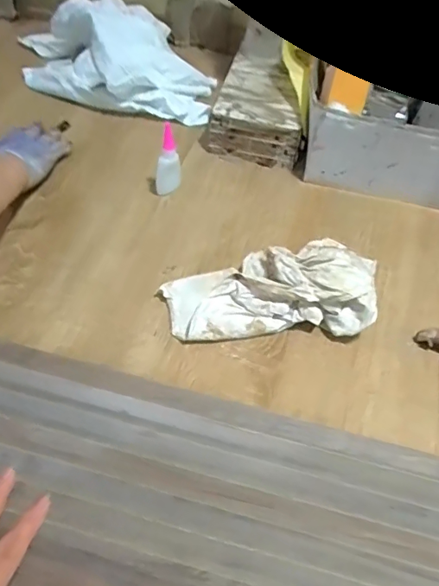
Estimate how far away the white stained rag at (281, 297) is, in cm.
56.2
